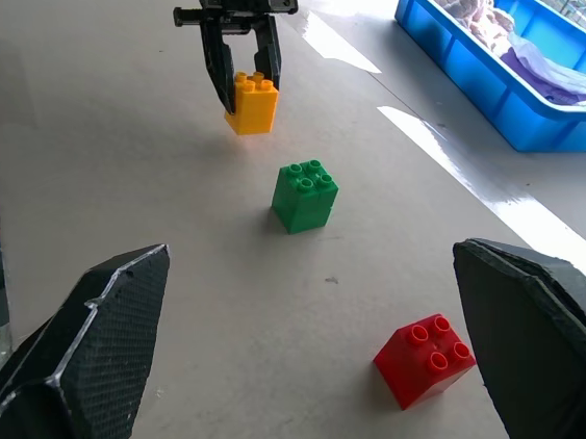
From where this photo was taken, how far away is the green cube at (303, 198)? Tell me briefly.

About 260mm.

Give me the range from the camera to pixel (398, 118). Answer in a sentence.

Its depth is about 405mm.

How far is pixel (265, 266) from where the picture was taken? Tell me briefly.

Maybe 259mm.

Give me the range from the camera to pixel (258, 308). Answer in a sentence.

I'd estimate 238mm.

